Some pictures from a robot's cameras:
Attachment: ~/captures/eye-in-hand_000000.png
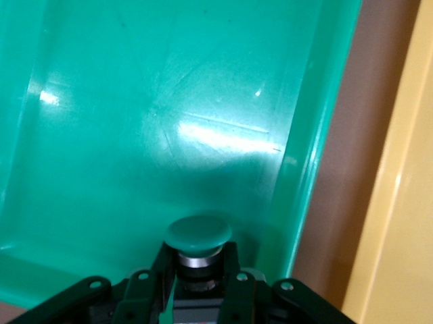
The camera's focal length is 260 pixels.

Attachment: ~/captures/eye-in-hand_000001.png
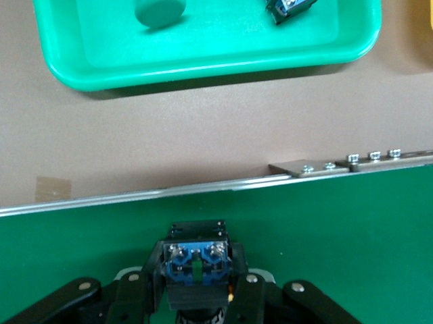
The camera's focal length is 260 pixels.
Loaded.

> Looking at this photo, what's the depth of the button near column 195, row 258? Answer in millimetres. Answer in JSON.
{"value_mm": 128}
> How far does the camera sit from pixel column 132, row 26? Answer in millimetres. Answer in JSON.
{"value_mm": 211}
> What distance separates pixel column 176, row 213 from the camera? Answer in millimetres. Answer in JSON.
{"value_mm": 158}
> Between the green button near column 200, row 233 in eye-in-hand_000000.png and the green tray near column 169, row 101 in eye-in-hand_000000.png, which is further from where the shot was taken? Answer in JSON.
{"value": "green tray"}
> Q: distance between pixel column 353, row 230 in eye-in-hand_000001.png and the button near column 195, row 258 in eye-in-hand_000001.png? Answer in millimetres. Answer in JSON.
{"value_mm": 105}
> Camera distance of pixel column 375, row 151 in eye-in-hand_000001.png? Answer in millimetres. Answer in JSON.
{"value_mm": 234}
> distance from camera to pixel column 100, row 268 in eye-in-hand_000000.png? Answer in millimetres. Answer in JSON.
{"value_mm": 209}
